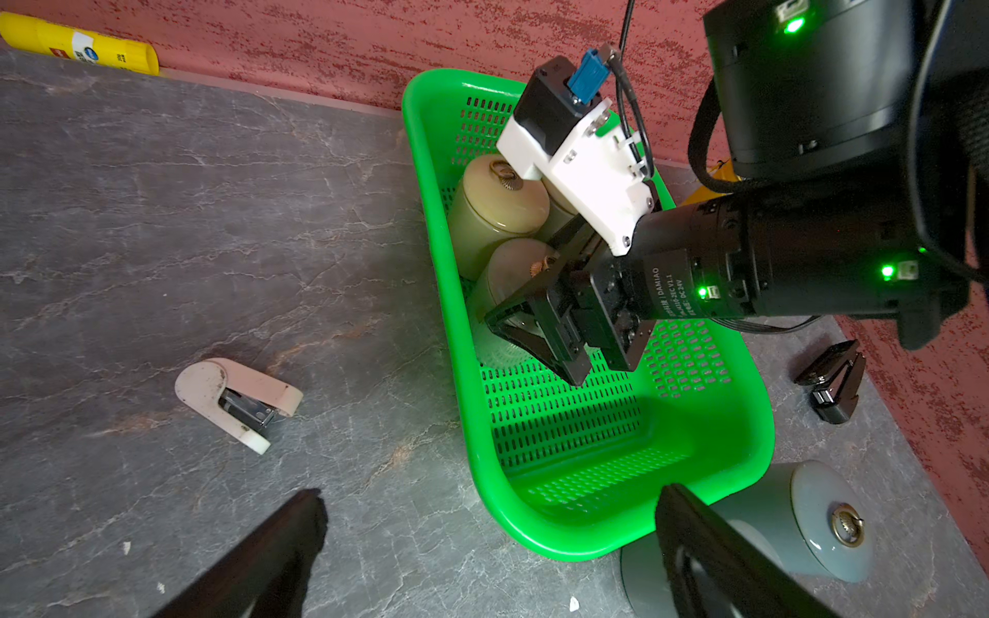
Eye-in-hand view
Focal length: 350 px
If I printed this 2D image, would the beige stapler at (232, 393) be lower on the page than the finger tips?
no

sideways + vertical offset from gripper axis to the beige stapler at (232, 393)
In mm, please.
169 mm left, 62 mm down

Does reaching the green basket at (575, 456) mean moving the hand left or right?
right

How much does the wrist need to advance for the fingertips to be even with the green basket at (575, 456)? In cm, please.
about 16.1 cm

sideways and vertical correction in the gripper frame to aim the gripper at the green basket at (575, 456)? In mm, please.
76 mm right, 167 mm down

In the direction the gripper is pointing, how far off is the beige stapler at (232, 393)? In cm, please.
about 11.7 cm

